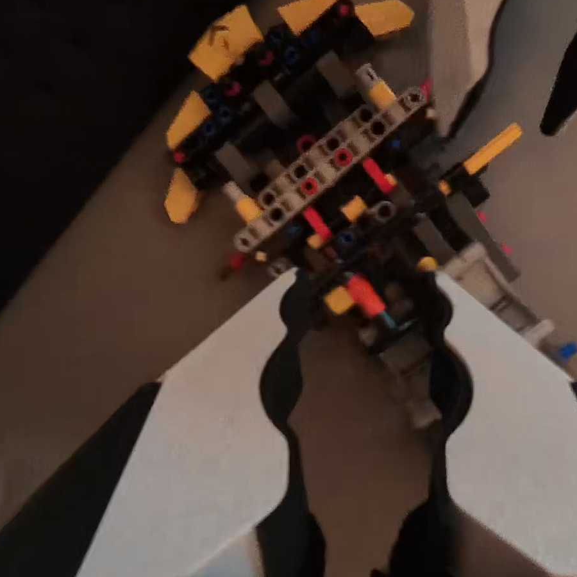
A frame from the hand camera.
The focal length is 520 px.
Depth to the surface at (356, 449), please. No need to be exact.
approx. 9 in
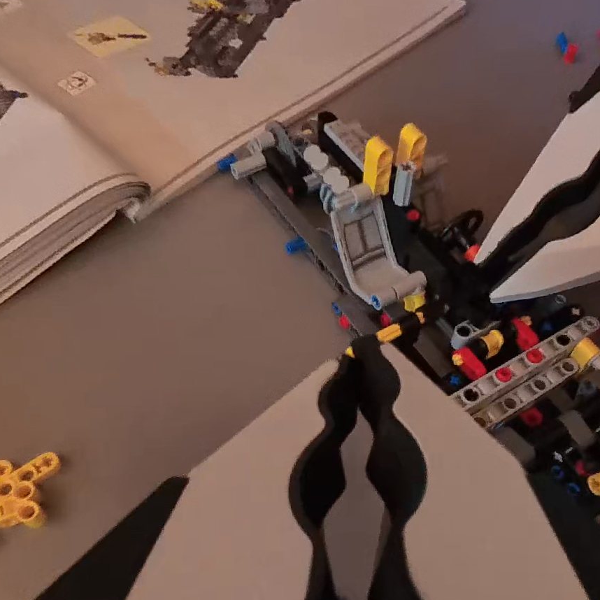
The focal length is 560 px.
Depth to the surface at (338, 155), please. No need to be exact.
approx. 10 in
